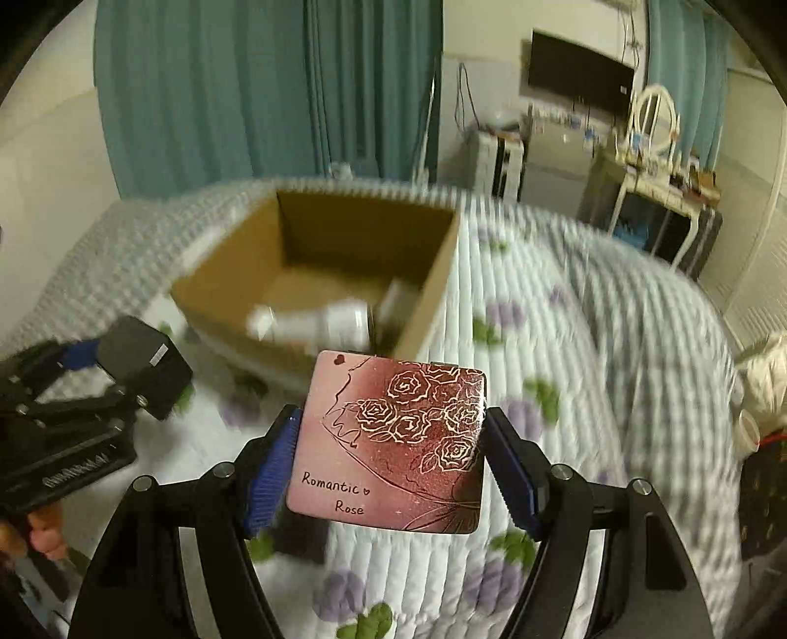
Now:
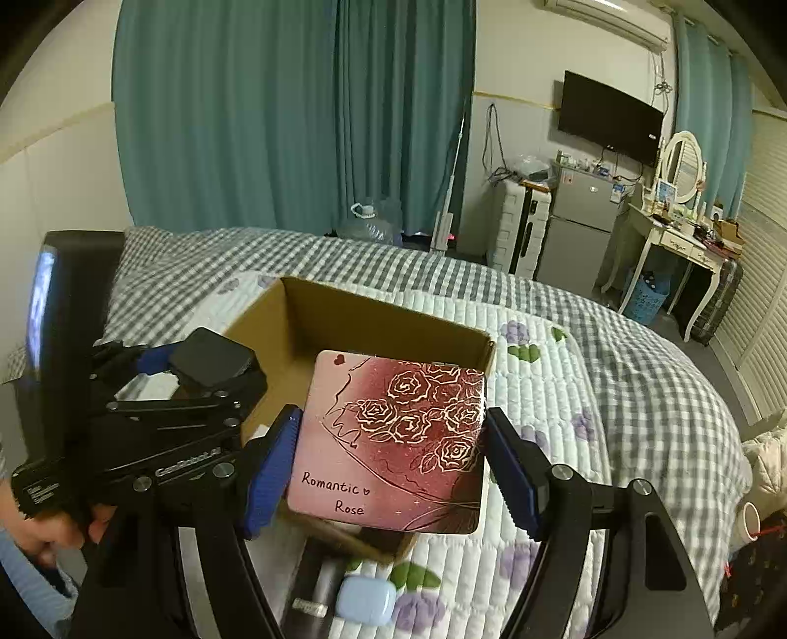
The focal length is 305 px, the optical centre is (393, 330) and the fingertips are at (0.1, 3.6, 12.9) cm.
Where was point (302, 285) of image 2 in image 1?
[294, 197]
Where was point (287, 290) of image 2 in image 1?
[280, 201]
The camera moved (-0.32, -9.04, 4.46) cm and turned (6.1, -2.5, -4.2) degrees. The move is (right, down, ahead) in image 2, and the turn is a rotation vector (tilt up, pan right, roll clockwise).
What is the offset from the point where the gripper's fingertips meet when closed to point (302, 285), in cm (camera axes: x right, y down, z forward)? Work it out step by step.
Match in image 1: (294, 197)
Lens distortion: too large to triangulate
Depth by eye ~ 28.6 cm
Right of the camera ~ -8.8 cm
Down from the camera ~ -4.4 cm
Offset = (right, down, depth) - fingertips = (-8.8, -4.4, 28.6) - (0.1, 3.6, 12.9) = (-8.9, -8.0, 15.7) cm
Would the fingertips close on that exact spot? no
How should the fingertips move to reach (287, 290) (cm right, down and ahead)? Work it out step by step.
Match in image 1: (280, 201)
Lens distortion: too large to triangulate
Depth by eye ~ 30.0 cm
Right of the camera ~ -11.0 cm
Down from the camera ~ -4.1 cm
Offset = (right, down, depth) - fingertips = (-11.0, -4.1, 30.0) - (0.1, 3.6, 12.9) = (-11.1, -7.7, 17.1) cm
Would the fingertips close on that exact spot? no
